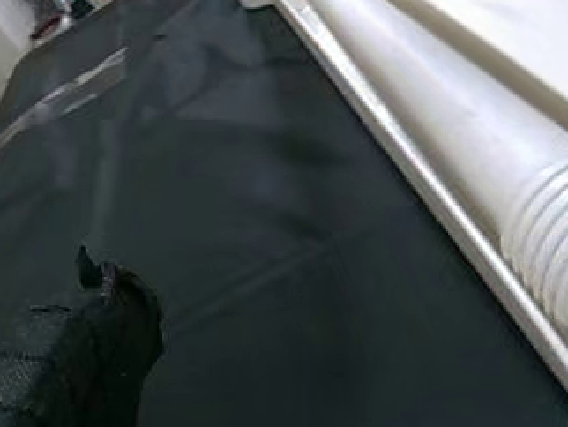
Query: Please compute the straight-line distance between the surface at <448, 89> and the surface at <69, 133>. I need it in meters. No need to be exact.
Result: About 0.36 meters, straight-line.
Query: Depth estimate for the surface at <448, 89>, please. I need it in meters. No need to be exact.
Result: 0.26 meters.
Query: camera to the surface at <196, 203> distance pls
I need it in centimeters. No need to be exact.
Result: Estimated at 37 centimeters.
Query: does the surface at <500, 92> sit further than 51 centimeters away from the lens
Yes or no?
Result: No.
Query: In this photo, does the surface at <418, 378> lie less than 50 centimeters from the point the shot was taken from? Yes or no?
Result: Yes.
